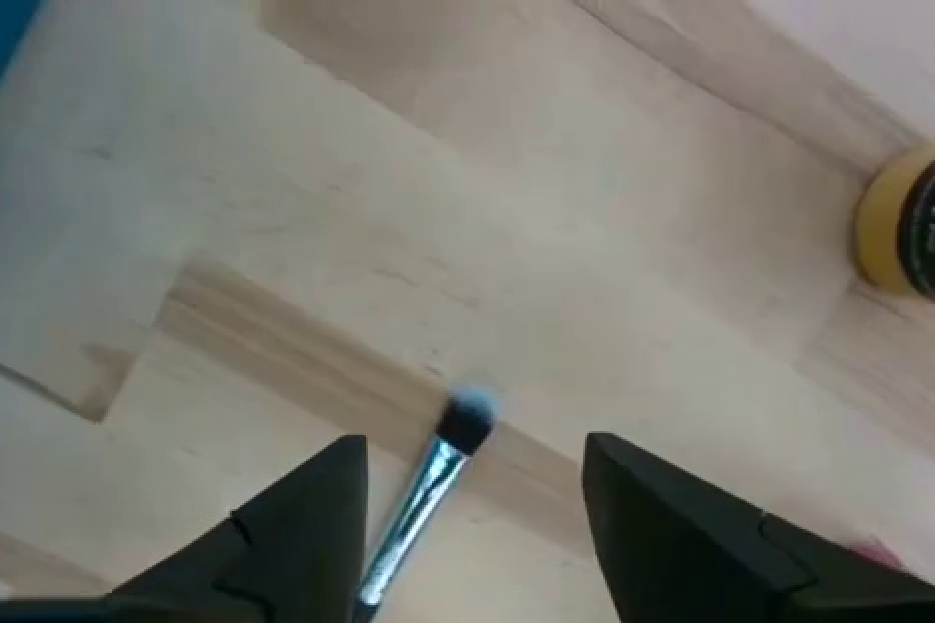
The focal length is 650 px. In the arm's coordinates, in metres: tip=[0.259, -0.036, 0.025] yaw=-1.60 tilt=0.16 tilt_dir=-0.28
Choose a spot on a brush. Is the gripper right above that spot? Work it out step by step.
Brush: at (465, 423)
Spot straight below the gripper: (469, 404)
Gap right in the image ≈ -0.001 m
Gap up in the image ≈ -0.004 m
Image right, in the arm's axes = (cos(yaw), sin(yaw)) = (cos(-1.60), sin(-1.60)) = (-0.029, -1.000)
Image up, in the arm's axes = (-sin(yaw), cos(yaw)) = (1.000, -0.029)
Move = gap right × image right + gap up × image up = -0.001 × (-0.029, -1.000) + (-0.004) × (1.000, -0.029) = (-0.004, 0.001) m
Target = tip + move = (0.259, -0.036) + (-0.004, 0.001) = (0.255, -0.035) m
Distance to move = √((-0.004)² + 0.001²) = 0.004 m
Lined up (within 0.02 m)? 0.004 < 0.02, so yes
